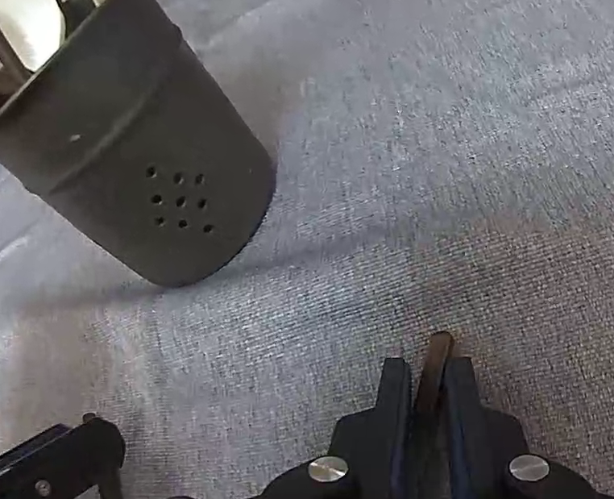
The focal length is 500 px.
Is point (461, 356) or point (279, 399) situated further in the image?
point (279, 399)

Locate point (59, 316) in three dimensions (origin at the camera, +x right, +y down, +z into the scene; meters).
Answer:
(-0.128, 0.033, 0.228)

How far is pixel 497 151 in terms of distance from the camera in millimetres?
153

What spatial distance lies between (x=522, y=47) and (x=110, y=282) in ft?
0.673

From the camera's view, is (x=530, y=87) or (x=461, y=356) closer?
(x=461, y=356)

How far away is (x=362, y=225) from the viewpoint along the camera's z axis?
16.4 cm

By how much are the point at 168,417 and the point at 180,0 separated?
370 mm

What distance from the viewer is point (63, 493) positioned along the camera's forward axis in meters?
0.136

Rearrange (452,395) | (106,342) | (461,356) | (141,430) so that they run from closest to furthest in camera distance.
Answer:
(452,395) < (461,356) < (141,430) < (106,342)

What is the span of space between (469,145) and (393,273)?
53 mm

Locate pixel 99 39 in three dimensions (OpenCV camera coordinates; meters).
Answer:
(-0.062, -0.058, 0.124)

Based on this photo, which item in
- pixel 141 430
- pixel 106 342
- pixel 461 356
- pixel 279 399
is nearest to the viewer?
pixel 461 356

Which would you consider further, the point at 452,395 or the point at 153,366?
the point at 153,366

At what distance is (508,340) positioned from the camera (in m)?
0.121

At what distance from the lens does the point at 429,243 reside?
0.483ft

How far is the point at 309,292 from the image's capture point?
15.9cm

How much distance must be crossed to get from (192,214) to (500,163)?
4.16 inches

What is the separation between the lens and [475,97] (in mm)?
170

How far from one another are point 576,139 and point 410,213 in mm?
60

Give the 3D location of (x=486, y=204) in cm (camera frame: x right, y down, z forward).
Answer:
(5.5, -1.4, 14.4)

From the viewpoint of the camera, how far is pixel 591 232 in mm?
122

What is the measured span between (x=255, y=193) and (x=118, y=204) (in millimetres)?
53

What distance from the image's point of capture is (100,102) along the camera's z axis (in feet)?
0.439
